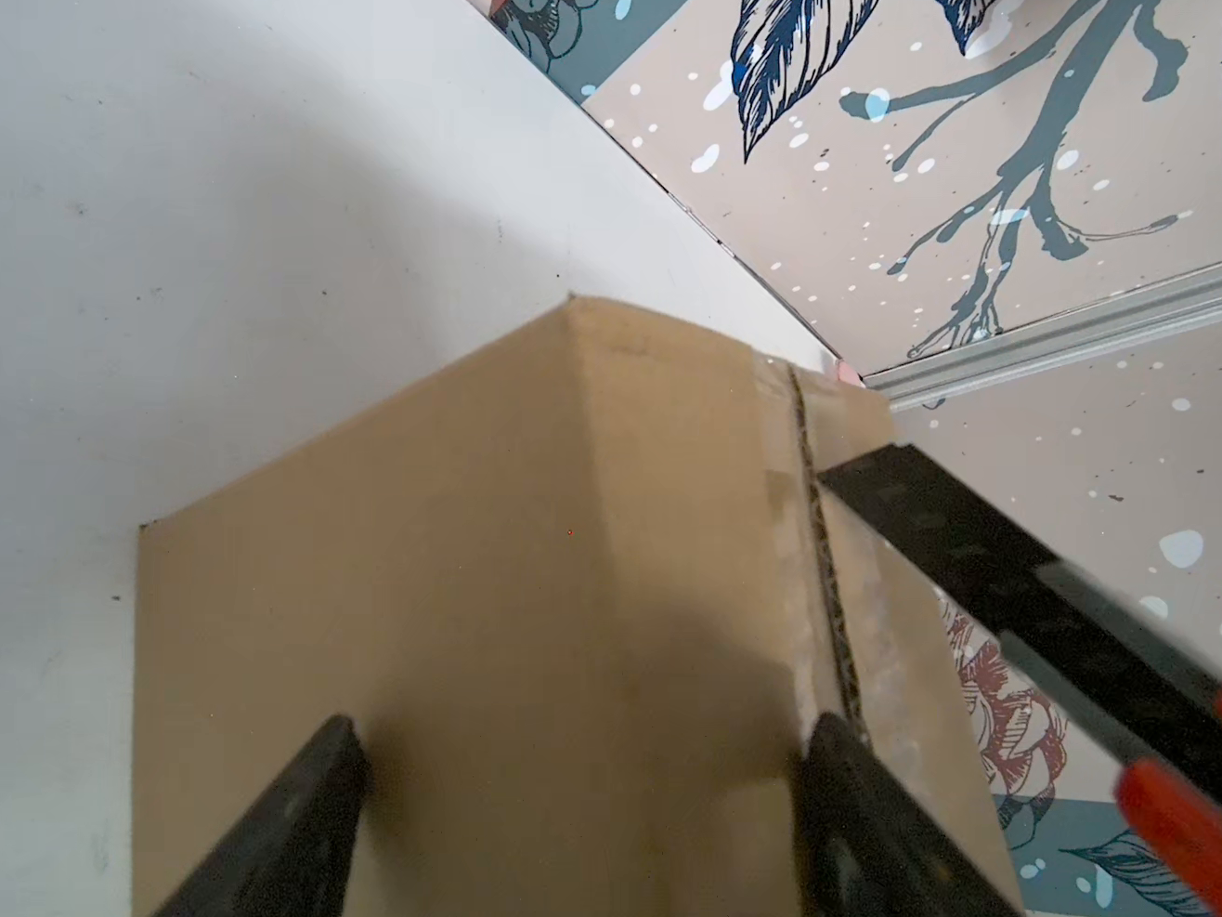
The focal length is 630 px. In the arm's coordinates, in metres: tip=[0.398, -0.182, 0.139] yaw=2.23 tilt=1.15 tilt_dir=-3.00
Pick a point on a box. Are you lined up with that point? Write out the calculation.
Box: pixel (527, 570)
Spot straight below the gripper: (571, 746)
Offset right in the image ≈ -0.025 m
Offset up in the image ≈ 0.019 m
Image right, in the arm's axes = (cos(yaw), sin(yaw)) = (cos(2.23), sin(2.23)) = (-0.612, 0.790)
Image up, in the arm's axes = (-sin(yaw), cos(yaw)) = (-0.790, -0.612)
Move = offset right × image right + offset up × image up = -0.025 × (-0.612, 0.790) + 0.019 × (-0.790, -0.612) = (0.000, -0.031) m
Target = tip + move = (0.398, -0.182) + (0.000, -0.031) = (0.398, -0.213) m
Length of the move = √(0.000² + (-0.031)²) = 0.031 m
Lined up (within 0.02 m)? 0.031 ≥ 0.02, so no
